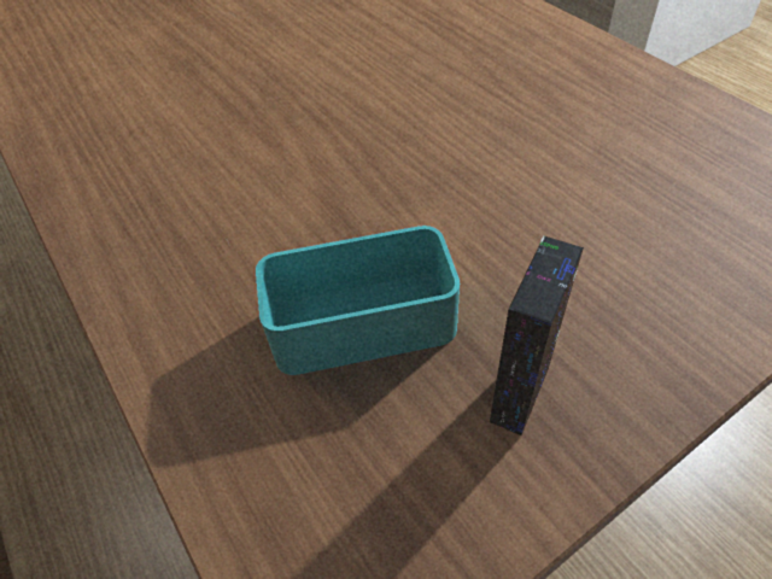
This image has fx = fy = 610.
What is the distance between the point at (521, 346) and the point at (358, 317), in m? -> 0.118 m
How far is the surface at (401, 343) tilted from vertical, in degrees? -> 0°
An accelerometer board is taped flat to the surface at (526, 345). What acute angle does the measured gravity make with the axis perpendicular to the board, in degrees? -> 90°
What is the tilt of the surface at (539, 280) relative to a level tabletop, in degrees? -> 0°
